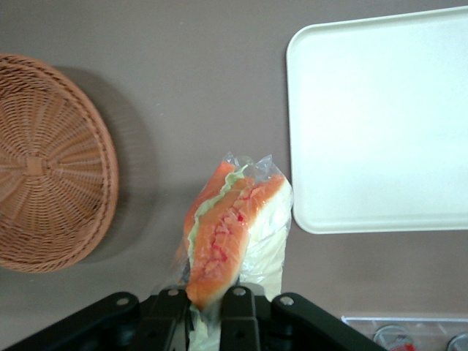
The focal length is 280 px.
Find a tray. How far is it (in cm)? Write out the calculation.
Location: (377, 85)
Edge pixels: (376, 18), (383, 231)
Size in pixels = √((383 − 376)² + (231 − 18)²) = 213 px
True size ≈ 27.0 cm
Distance = focal length × true size / size in pixels = 280 × 27.0 / 213 = 35.5 cm
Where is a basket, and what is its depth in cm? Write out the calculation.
Location: (59, 171)
Edge pixels: (59, 72), (59, 269)
Size in pixels = 269 − 72 = 197 px
True size ≈ 26.3 cm
Distance = focal length × true size / size in pixels = 280 × 26.3 / 197 = 37.4 cm
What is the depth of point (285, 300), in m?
0.108
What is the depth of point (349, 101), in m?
0.361
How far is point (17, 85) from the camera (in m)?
0.390
